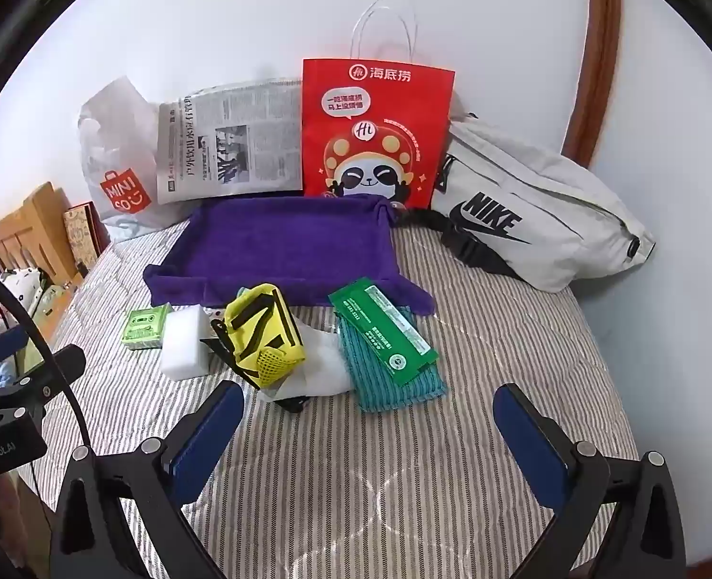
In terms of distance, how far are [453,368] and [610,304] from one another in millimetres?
412

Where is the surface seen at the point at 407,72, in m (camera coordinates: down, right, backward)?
(-0.326, 0.072, -0.345)

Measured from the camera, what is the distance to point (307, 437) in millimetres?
248

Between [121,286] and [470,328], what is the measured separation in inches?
21.51

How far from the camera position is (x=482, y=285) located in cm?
40.3

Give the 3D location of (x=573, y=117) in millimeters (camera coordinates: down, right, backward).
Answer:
(-388, 470, -428)

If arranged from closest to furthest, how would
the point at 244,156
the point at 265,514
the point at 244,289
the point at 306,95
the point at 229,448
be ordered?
the point at 265,514 < the point at 229,448 < the point at 244,289 < the point at 306,95 < the point at 244,156

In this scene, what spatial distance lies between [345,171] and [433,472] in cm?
44.4

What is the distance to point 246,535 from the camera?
173mm

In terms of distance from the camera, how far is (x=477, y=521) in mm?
185

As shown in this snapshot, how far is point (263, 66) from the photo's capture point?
38.7 centimetres

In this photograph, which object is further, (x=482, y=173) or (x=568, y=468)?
(x=482, y=173)

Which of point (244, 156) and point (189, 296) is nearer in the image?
point (189, 296)

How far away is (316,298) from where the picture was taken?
35.4 centimetres

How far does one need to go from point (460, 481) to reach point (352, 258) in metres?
0.321

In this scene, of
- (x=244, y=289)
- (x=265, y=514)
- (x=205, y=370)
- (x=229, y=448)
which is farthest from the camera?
(x=244, y=289)

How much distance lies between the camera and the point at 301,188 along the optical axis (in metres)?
0.490

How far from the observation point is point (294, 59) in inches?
15.05

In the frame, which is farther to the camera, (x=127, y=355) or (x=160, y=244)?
(x=160, y=244)

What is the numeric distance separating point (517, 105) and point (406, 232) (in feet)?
1.194

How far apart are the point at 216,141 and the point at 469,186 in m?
0.431

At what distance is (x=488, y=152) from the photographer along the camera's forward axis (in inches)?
15.28

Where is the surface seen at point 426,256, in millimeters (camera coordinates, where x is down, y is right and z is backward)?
(-52, 108, -444)
